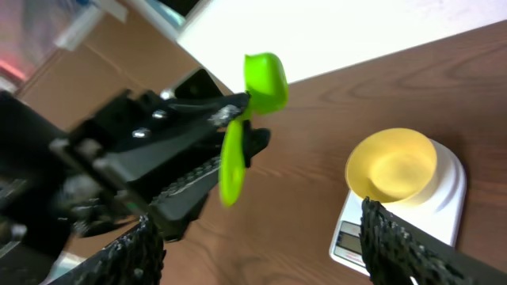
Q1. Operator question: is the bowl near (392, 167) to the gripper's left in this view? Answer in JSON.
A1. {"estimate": false}

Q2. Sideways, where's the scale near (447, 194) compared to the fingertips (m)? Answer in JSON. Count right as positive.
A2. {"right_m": 0.248}

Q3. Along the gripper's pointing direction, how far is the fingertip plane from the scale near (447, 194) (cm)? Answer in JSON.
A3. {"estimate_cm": 19.5}

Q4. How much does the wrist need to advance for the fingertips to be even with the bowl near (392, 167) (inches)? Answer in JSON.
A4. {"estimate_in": 10.5}

